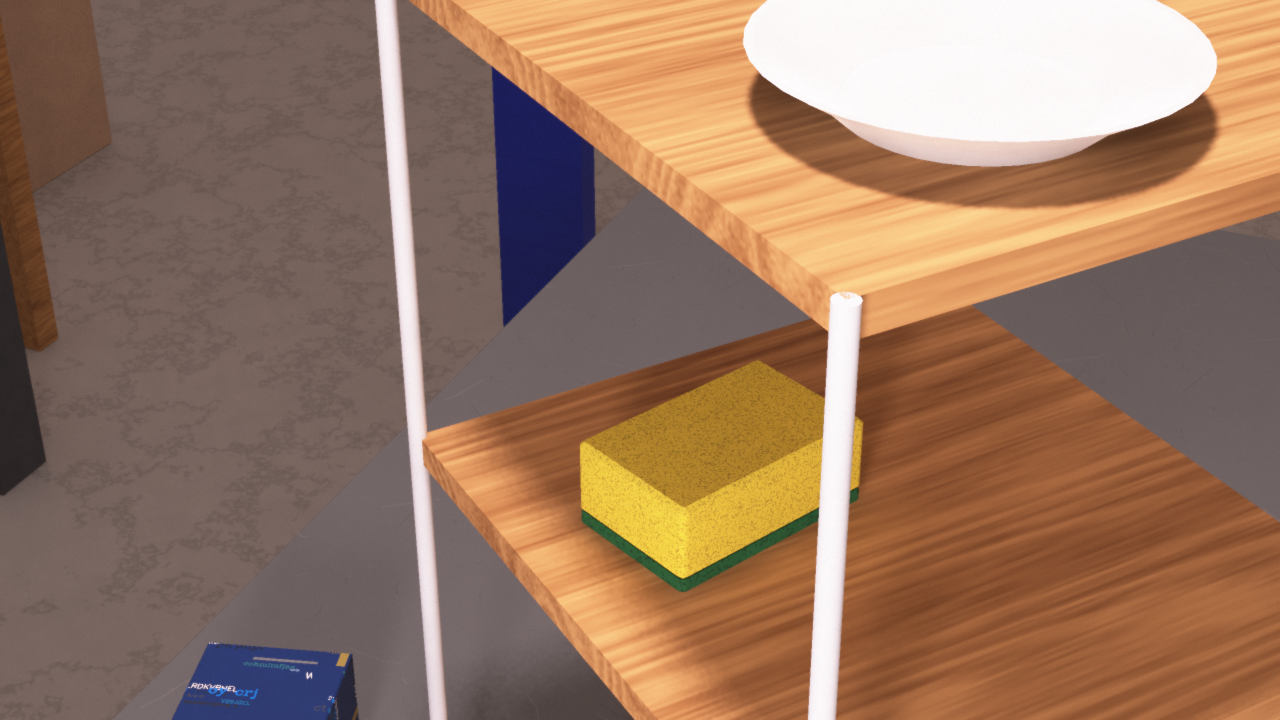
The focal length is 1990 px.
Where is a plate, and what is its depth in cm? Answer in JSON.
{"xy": [983, 71], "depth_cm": 64.4}
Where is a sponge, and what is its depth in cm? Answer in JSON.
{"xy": [710, 475], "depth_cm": 77.6}
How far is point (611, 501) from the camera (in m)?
0.793
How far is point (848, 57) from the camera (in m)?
0.649
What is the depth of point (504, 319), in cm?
273.1
